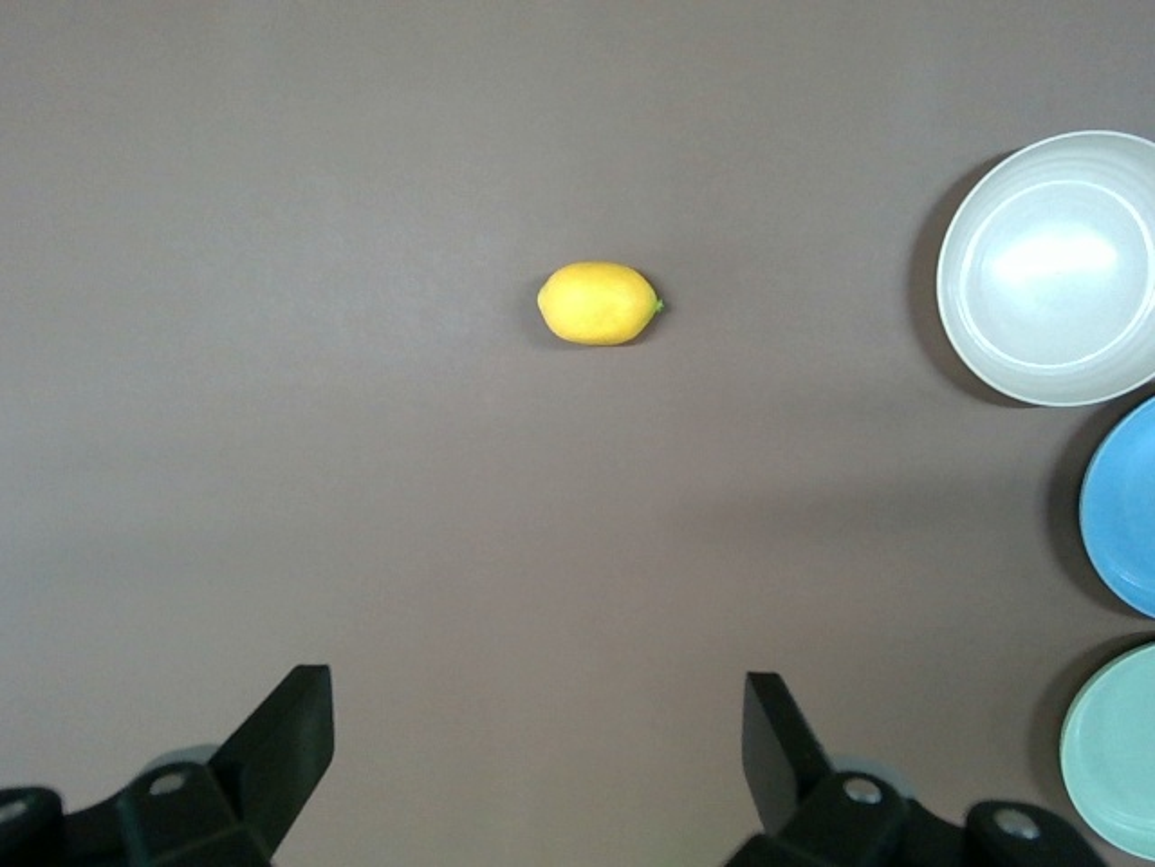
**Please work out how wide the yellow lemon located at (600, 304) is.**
6 cm.

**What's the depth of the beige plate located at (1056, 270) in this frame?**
52 cm.

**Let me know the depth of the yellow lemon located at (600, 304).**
51 cm.

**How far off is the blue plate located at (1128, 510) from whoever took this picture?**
55 cm.

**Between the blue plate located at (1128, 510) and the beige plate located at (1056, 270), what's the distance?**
20 cm.

